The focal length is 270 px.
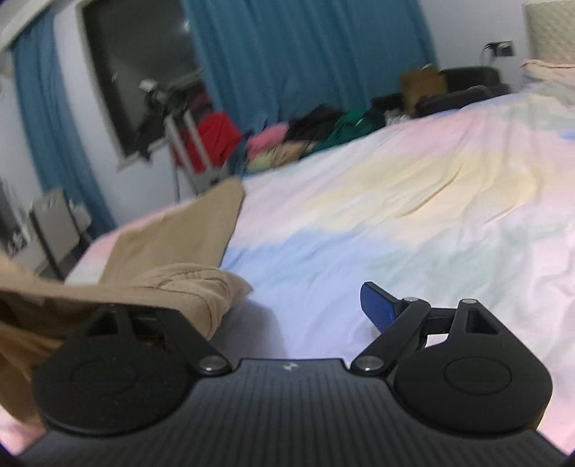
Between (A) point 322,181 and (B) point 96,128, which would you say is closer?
(A) point 322,181

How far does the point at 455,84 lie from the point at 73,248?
2460mm

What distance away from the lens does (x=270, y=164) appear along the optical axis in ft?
4.21

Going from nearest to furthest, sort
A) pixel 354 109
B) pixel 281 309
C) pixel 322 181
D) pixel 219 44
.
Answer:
1. pixel 281 309
2. pixel 322 181
3. pixel 219 44
4. pixel 354 109

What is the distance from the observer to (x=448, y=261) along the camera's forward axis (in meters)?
0.22

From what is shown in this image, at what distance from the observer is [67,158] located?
1.39m

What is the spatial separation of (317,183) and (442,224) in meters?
0.26

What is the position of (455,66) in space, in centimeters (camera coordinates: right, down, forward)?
(108.8, -104.0, 129.3)

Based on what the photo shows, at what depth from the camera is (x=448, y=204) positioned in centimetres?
29.5

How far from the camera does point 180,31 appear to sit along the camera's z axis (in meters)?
1.35

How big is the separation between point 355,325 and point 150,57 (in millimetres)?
2007

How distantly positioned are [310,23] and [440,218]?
1.56 m

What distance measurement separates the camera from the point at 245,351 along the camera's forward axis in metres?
0.21

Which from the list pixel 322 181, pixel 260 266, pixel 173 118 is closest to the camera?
pixel 260 266

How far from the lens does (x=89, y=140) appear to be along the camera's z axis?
57.37 inches

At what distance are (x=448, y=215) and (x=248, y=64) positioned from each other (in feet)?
4.83

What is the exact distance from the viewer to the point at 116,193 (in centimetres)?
163.6

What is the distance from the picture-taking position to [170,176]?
1.65 metres

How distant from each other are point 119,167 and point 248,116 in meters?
1.00

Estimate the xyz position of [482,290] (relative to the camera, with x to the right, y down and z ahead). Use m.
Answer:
(0.156, 0.055, 0.174)

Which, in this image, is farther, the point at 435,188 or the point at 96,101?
the point at 96,101

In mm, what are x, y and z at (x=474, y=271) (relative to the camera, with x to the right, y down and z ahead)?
(162, 42, 195)

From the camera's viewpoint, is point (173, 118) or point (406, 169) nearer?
point (406, 169)
